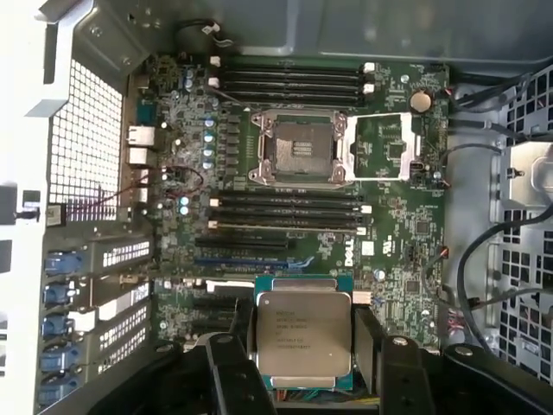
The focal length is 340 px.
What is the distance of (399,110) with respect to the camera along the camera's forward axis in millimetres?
336

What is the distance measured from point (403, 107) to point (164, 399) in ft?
1.072

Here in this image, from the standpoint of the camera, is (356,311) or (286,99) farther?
(286,99)

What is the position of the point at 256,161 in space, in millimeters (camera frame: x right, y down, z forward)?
(-21, -50, 336)

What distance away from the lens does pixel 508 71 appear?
1.136 ft

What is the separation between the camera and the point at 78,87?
0.237 meters

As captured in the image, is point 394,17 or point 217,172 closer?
point 394,17

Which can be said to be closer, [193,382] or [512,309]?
[193,382]

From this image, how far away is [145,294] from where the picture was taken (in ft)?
1.061

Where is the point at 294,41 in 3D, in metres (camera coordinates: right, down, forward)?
(0.015, -0.156, 0.311)

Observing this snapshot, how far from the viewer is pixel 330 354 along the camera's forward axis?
15.5 centimetres

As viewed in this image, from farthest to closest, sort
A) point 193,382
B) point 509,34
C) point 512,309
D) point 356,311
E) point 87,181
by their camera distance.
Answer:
point 512,309
point 509,34
point 87,181
point 356,311
point 193,382

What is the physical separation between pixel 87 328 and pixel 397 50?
1.138ft

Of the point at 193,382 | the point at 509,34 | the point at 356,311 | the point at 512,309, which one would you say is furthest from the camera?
the point at 512,309

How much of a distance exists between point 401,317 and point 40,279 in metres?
0.300

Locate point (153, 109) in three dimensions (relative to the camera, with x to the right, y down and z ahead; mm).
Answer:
(-121, -100, 333)

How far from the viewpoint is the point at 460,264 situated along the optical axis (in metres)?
0.340

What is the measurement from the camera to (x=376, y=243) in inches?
13.26

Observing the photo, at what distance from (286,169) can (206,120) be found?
0.295 ft

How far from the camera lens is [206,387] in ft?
0.332

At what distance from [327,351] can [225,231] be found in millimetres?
199

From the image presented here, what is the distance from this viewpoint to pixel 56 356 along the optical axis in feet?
0.703

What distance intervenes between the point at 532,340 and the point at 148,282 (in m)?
0.353
